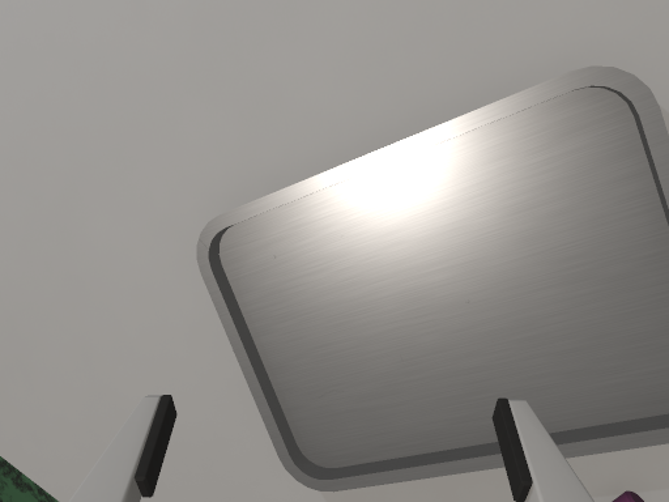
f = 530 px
**Of the surface at [194, 269] and the surface at [443, 139], which sits deeper in the scene?**
the surface at [194, 269]

**Of the surface at [76, 4] and the surface at [621, 445], which sits deeper in the scene?**
the surface at [76, 4]

**Of the tray at [460, 289] and the surface at [116, 247], which sits deeper in the scene?**
the surface at [116, 247]

**What distance is the surface at [407, 186] from the camera at?**
177 millimetres

**What distance is there between the surface at [407, 186] and the surface at [194, 269]?**
95 millimetres

**89 millimetres — is the surface at [522, 131] closer than that to the camera?**
no

**Let me check the distance from the tray at [460, 289] to the surface at [116, 247].**
144 millimetres

**How long would a straight line from the surface at [76, 4] to the surface at [443, 139] be?**
152 millimetres

